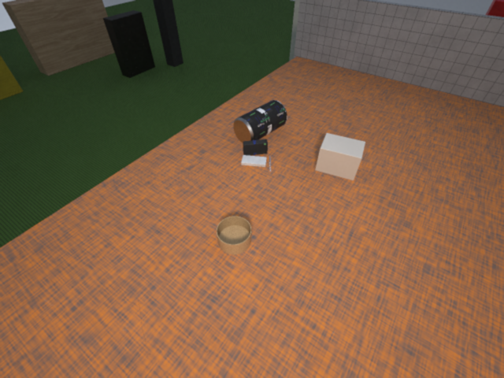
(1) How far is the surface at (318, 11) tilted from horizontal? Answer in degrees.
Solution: 90
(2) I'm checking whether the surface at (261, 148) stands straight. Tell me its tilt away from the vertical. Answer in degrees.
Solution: 0
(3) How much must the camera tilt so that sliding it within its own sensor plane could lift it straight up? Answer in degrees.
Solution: 46
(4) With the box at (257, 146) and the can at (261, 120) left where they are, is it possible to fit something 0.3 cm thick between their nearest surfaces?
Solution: yes
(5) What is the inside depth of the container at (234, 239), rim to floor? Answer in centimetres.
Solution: 2.4
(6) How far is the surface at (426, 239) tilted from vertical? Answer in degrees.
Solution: 90
